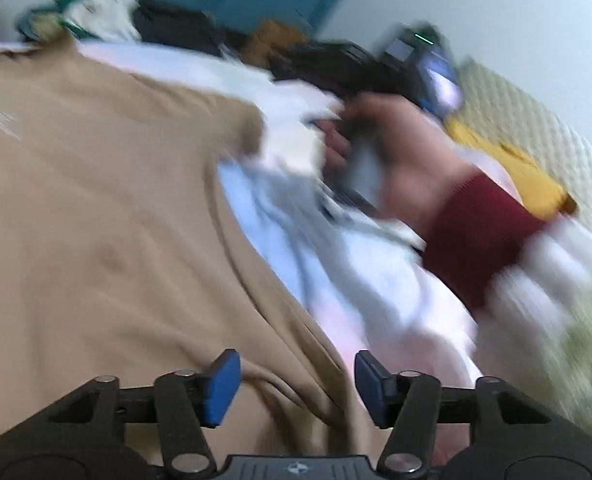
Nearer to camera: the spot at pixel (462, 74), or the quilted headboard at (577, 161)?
The quilted headboard at (577, 161) is in front.
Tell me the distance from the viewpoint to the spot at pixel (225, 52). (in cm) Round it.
The spot at pixel (225, 52) sits about 122 cm away.
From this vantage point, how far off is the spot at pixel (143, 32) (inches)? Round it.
Looks like 39 in.
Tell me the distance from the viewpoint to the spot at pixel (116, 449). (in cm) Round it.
About 6 cm from the camera.
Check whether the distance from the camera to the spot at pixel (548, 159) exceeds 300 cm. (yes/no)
No
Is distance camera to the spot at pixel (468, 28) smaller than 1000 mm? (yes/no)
No
